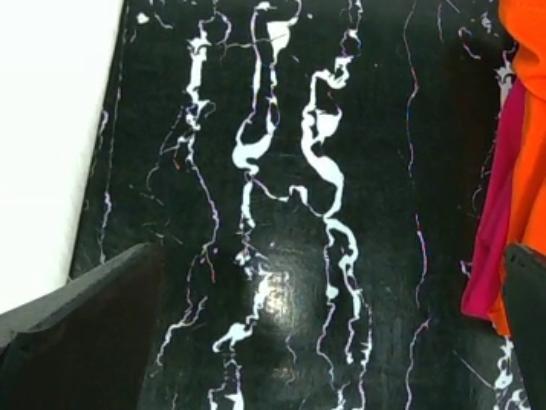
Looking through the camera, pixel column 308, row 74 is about 357 millimeters away.
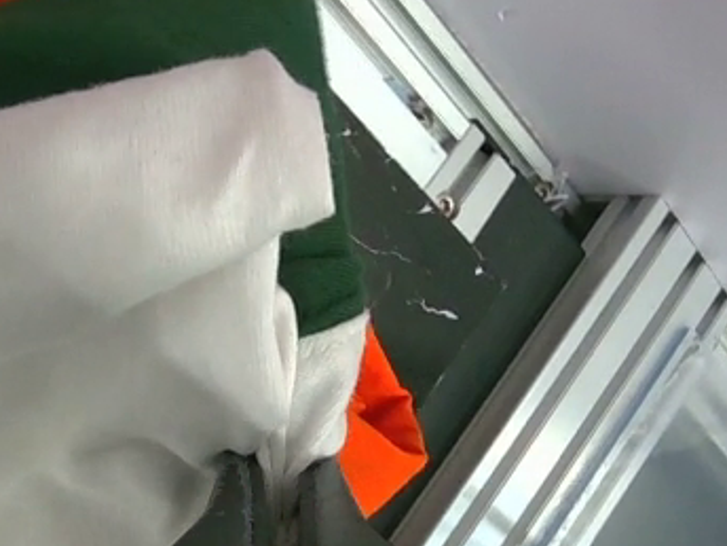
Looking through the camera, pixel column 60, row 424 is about 148 millimeters away.
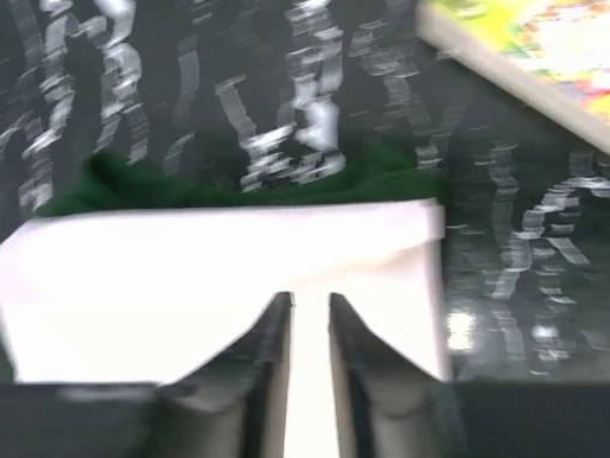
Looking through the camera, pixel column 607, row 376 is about 232 millimeters away.
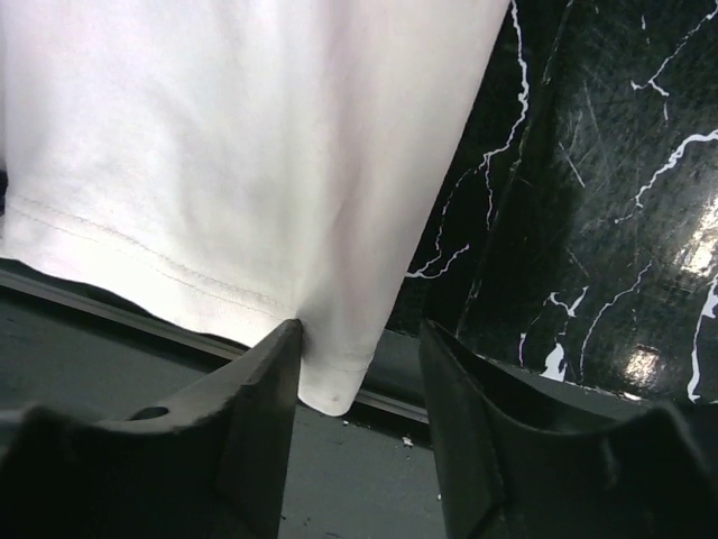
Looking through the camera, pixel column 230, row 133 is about 132 millimeters away.
